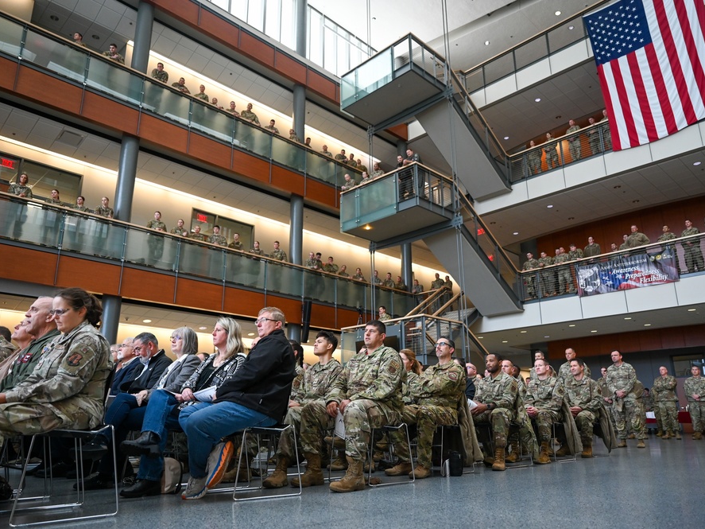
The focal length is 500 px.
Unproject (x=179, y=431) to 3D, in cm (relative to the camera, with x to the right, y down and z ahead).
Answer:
(-155, 149, 450)

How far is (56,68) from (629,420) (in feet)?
50.2

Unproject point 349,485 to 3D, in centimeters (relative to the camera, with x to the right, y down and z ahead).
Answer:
(-3, 185, 420)

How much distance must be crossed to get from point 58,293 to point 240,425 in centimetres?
161

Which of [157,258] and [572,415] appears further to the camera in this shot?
[157,258]

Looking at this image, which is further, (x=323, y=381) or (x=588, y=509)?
(x=323, y=381)

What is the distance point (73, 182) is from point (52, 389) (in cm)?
1379

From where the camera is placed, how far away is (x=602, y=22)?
14201 mm

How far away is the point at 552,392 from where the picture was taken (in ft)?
25.6

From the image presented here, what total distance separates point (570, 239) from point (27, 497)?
19245 mm

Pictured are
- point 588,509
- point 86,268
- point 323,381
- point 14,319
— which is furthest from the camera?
point 14,319

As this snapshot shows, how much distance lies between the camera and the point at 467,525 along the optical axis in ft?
8.84

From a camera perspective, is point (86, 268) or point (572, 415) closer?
point (572, 415)

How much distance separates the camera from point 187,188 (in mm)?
16388

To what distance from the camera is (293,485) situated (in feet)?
15.2

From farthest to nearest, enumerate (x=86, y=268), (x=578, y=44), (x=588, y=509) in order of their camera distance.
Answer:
(x=578, y=44) → (x=86, y=268) → (x=588, y=509)

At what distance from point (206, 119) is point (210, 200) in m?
3.73

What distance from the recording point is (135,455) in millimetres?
3848

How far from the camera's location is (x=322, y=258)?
69.4ft

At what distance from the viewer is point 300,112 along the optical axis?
17.7 meters

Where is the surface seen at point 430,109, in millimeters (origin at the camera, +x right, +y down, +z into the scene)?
(2307, -4588, 14877)

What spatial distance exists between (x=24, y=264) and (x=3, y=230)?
2.46ft

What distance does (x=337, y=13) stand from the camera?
20.3 metres
